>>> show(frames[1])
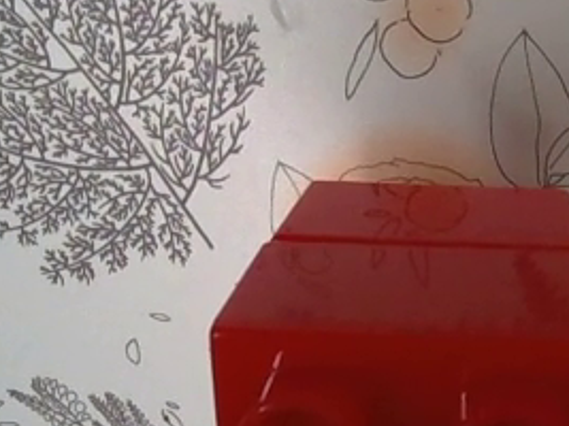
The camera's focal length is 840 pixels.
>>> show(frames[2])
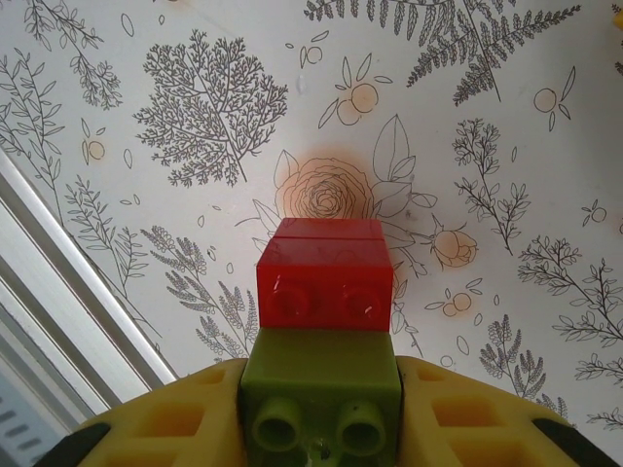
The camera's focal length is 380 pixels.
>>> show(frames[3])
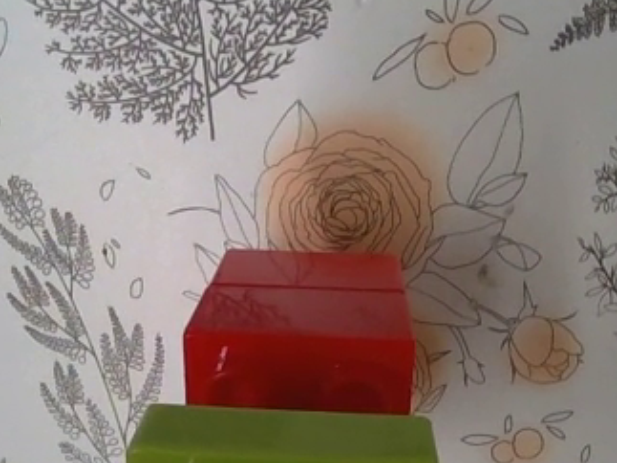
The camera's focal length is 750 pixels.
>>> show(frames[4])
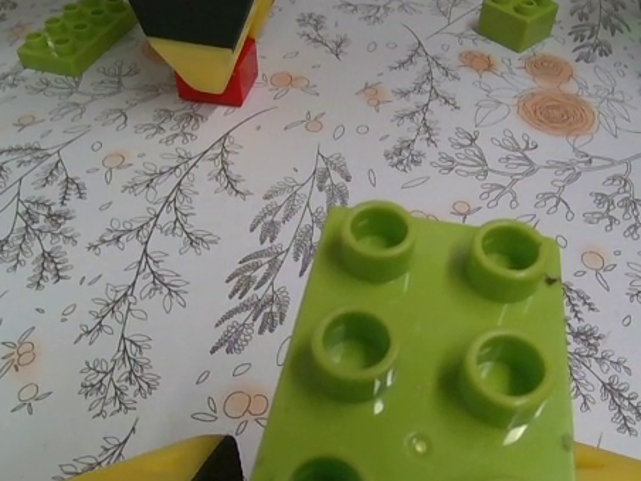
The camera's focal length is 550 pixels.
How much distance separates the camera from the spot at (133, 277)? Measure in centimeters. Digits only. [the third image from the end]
18.0

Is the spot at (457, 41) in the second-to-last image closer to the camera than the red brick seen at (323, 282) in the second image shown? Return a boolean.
false

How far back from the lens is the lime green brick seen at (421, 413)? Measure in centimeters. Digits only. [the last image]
6.1

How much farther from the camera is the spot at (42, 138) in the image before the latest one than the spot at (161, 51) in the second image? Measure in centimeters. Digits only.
2.5

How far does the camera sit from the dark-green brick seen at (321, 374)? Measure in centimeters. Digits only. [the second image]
7.9

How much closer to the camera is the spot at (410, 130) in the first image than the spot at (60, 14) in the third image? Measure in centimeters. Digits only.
2.7

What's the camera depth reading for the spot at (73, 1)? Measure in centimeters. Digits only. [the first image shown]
14.3

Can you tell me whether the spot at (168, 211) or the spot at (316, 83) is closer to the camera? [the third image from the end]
spot at (316, 83)

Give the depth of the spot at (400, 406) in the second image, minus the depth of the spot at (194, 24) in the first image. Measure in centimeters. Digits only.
-6.3

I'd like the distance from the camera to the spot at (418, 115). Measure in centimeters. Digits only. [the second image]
14.5

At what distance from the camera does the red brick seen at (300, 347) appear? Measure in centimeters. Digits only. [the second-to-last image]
10.5

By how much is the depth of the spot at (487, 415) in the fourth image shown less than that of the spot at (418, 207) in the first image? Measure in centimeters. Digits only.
4.0

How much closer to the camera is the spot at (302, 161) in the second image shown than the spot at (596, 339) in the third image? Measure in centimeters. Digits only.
2.4

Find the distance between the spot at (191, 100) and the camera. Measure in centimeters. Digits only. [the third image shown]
16.7

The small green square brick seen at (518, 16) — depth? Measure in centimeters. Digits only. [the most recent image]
29.6

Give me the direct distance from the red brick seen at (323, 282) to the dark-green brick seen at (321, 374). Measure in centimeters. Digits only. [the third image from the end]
2.1

